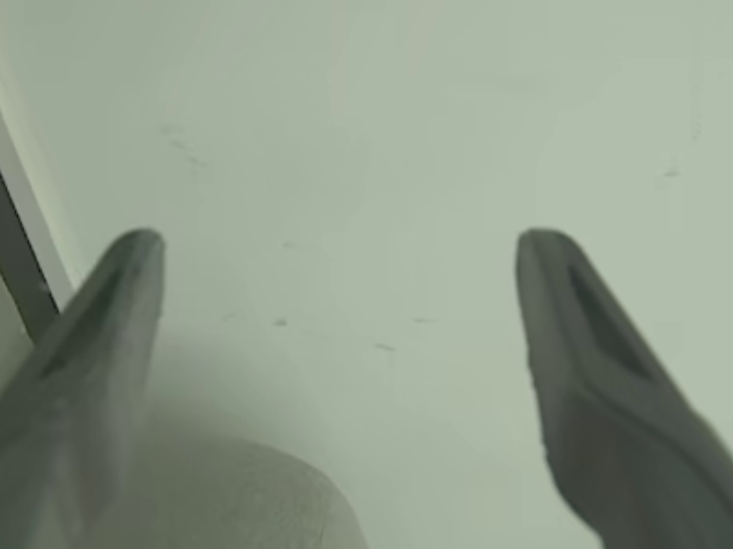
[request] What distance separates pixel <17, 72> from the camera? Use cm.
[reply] About 64.5 cm.
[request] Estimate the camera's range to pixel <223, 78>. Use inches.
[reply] About 25.2 in.
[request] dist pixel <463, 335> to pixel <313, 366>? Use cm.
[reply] About 13.7 cm.
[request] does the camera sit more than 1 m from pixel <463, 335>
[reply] No.
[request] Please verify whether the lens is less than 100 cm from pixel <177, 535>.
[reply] Yes.
